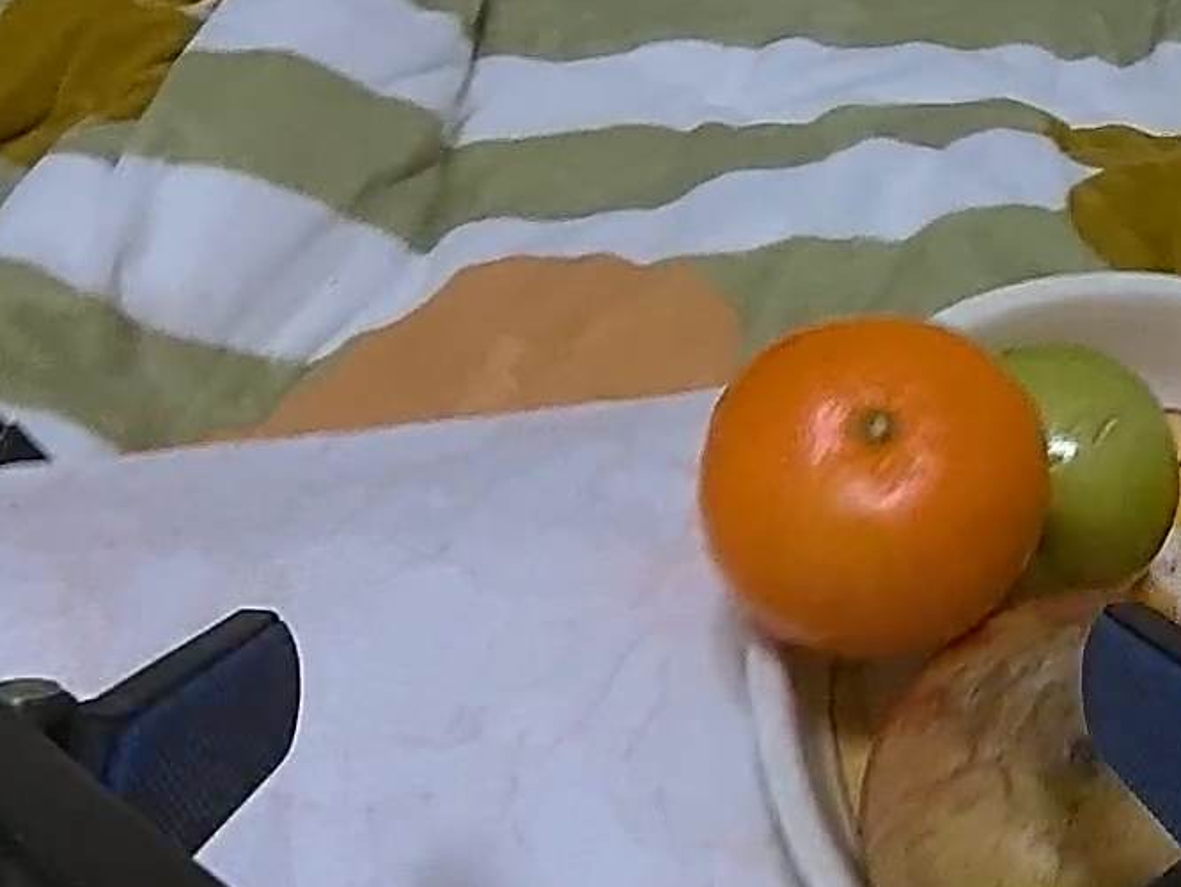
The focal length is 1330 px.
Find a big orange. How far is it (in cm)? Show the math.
Position in the image: (876, 462)
Edge pixels: (699, 486), (1048, 486)
Apparent span = 1048 - 699 = 349 px
Physical span ≈ 5.8 cm
Depth = focal length × physical span / apparent span = 1330 × 5.8 / 349 = 22.1 cm
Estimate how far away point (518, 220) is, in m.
0.591
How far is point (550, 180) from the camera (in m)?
0.615
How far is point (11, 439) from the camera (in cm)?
41.1
